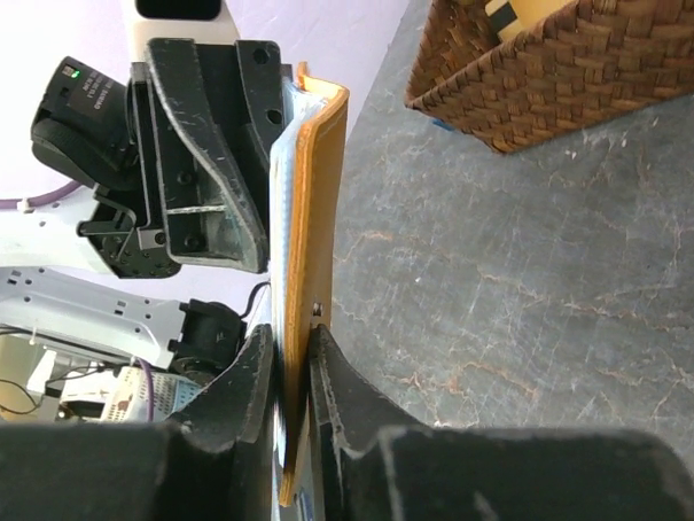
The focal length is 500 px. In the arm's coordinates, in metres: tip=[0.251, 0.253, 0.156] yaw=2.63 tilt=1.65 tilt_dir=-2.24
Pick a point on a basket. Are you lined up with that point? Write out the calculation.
Basket: at (620, 54)
Where the gripper would land if lowered vertically: (640, 447)
Error right in the image ≈ 0.102 m (measured parallel to the ground, though from here the point appears left of the landing spot)
Error up in the image ≈ 0.116 m
Image right, in the arm's axes = (cos(yaw), sin(yaw)) = (cos(2.63), sin(2.63)) = (-0.872, 0.490)
Image up, in the arm's axes = (-sin(yaw), cos(yaw)) = (-0.490, -0.872)
Move = error right * image right + error up * image up = 0.102 * (-0.872, 0.490) + 0.116 * (-0.490, -0.872) = (-0.146, -0.051) m
Goal = tip + move = (0.251, 0.253) + (-0.146, -0.051) = (0.105, 0.202) m
Distance to move = sqrt((-0.146)^2 + (-0.051)^2) = 0.155 m
Lined up (within 0.02 m)? 0.155 >= 0.02, so no
